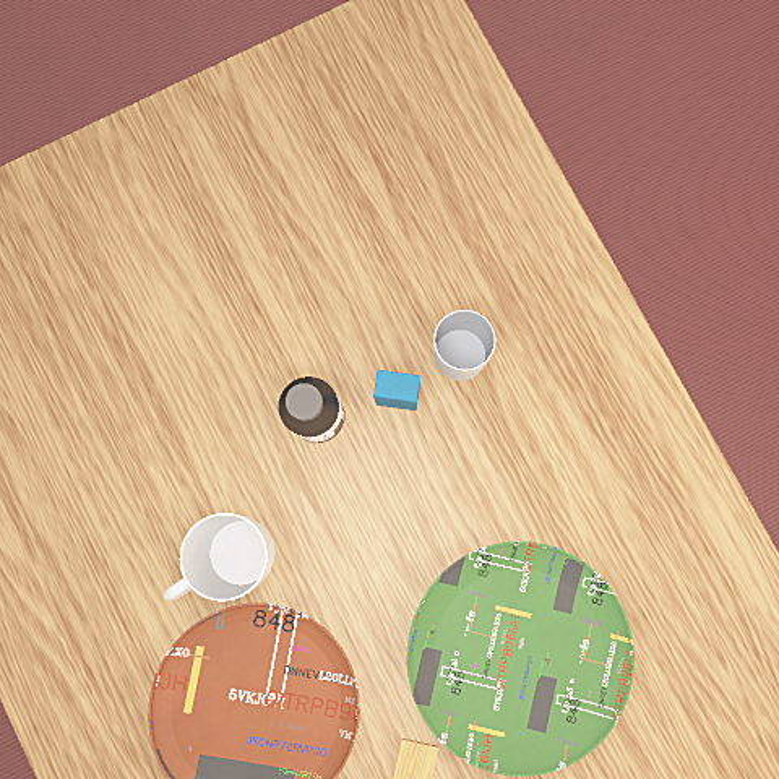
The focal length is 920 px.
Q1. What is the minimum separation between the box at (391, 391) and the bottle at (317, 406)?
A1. approximately 3.0 centimetres

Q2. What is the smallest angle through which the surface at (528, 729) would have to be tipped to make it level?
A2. approximately 0 degrees

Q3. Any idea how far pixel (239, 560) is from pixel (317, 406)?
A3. approximately 18.9 centimetres

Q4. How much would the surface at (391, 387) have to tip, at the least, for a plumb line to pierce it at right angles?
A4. approximately 0 degrees

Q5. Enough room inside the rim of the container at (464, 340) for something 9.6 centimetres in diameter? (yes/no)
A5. no

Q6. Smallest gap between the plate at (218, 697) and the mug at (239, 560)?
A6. approximately 1.3 centimetres

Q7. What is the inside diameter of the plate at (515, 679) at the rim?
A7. approximately 20.3 centimetres

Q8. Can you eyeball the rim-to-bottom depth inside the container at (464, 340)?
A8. approximately 7.3 centimetres

